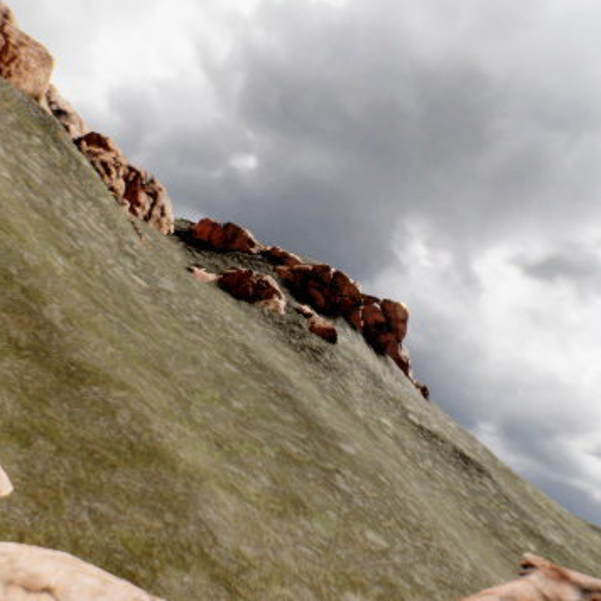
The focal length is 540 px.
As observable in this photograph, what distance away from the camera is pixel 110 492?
12580 millimetres

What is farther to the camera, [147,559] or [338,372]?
[338,372]

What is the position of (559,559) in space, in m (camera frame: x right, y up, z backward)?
(17.16, -16.89, -36.67)

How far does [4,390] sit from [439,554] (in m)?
17.0

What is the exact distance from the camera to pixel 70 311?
18.8 m

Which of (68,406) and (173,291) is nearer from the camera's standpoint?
(68,406)

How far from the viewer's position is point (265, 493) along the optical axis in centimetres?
1800

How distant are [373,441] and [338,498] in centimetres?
1336

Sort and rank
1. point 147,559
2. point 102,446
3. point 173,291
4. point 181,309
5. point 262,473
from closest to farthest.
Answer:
point 147,559 < point 102,446 < point 262,473 < point 181,309 < point 173,291

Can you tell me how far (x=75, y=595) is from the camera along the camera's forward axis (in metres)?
9.05

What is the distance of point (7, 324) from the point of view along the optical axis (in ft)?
50.7

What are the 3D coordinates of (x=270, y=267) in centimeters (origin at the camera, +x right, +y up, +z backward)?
(-310, 379, -5913)

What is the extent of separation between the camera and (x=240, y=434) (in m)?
21.2

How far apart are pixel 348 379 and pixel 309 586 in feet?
96.5

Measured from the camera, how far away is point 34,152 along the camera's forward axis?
1338 inches

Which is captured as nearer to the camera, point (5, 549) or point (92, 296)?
point (5, 549)

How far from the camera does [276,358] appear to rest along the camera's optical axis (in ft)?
120

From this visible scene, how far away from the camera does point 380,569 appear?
58.6 feet

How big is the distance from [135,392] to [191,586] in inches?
280

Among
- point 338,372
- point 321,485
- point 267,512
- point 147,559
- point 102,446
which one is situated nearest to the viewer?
point 147,559

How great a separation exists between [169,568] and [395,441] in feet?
93.2

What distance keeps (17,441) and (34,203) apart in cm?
1685

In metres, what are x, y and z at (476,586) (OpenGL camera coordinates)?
(6.72, -10.69, -21.26)
